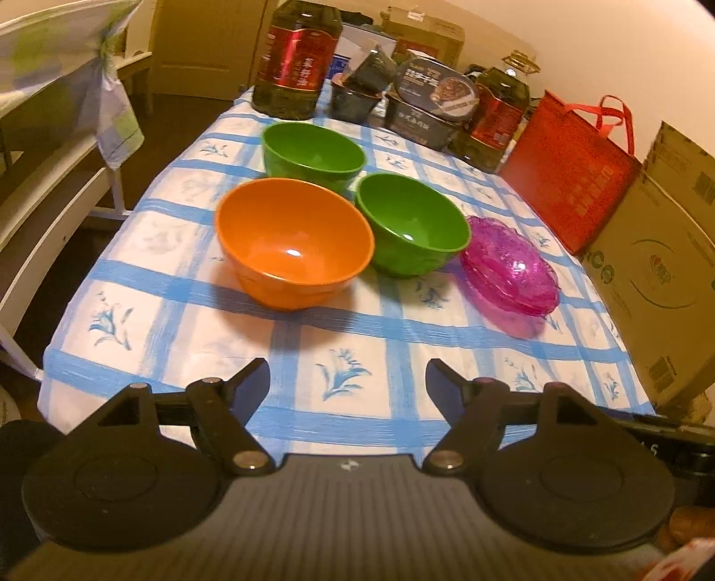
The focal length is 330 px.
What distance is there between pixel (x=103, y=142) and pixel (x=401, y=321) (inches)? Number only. 34.6
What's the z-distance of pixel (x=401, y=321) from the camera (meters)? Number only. 0.361
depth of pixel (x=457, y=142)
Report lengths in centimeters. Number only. 80.3
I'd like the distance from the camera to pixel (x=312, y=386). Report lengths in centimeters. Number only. 27.8
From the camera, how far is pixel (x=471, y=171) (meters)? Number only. 0.760
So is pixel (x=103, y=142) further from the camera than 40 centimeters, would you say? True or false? True
